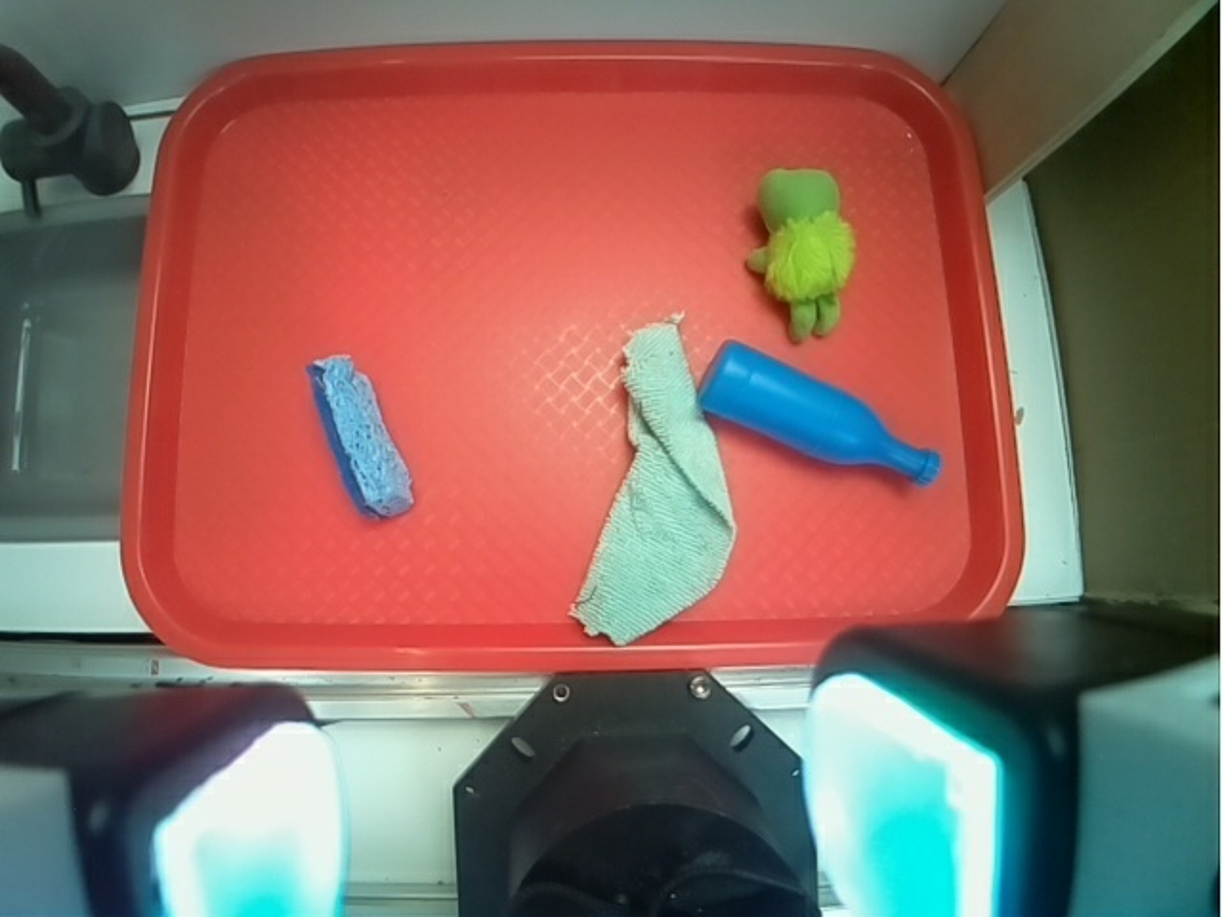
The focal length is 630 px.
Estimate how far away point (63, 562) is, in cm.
28.4
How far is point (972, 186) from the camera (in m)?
0.29
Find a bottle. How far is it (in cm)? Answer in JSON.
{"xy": [812, 411], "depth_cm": 26.6}
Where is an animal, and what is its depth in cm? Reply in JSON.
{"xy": [804, 253], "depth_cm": 27.4}
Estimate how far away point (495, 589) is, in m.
0.28
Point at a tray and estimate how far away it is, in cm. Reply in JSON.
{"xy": [573, 113], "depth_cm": 30.7}
